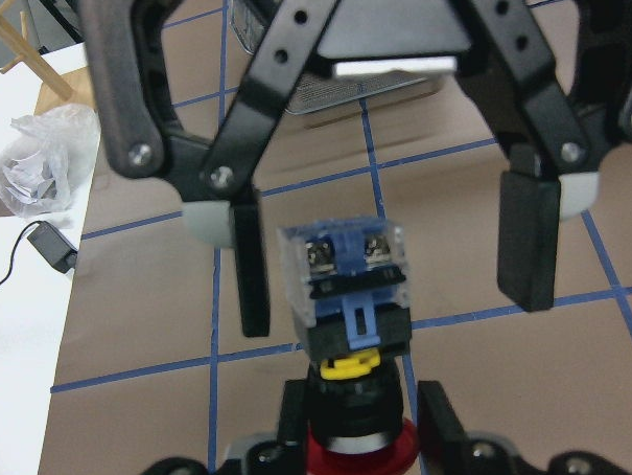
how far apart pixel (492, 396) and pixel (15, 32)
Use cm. 105.4
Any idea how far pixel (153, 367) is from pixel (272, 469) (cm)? 58.0
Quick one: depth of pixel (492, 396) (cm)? 50.9
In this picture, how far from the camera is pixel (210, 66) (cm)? 89.6
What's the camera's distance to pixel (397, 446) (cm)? 14.3
